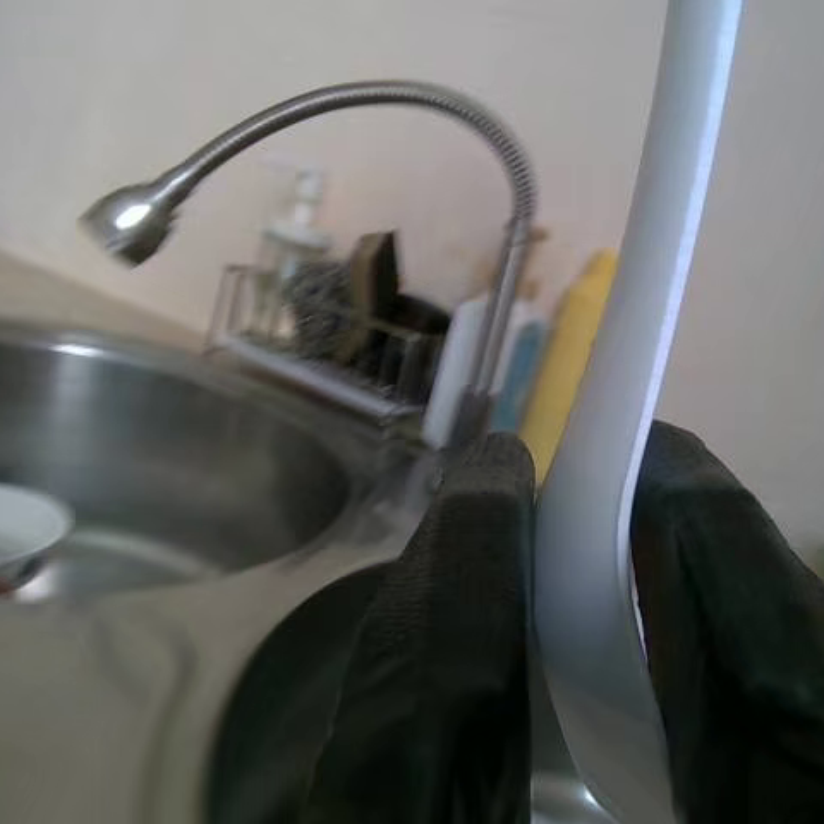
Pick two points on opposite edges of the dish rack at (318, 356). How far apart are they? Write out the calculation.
Actual size ≈ 6.8 cm
Opposite edges: (308, 386), (337, 304)
Size in pixels = √((337 - 308)² + (386 - 304)²) = 87 px
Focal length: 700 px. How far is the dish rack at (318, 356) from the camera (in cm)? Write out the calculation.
Depth = focal length × actual size / size in pixels = 700 × 6.8 / 87 = 54.7 cm
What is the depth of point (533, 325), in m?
0.514
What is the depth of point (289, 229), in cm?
56.8
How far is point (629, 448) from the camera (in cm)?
6.9
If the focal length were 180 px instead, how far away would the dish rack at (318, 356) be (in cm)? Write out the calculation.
Depth = focal length × actual size / size in pixels = 180 × 6.8 / 87 = 14.1 cm
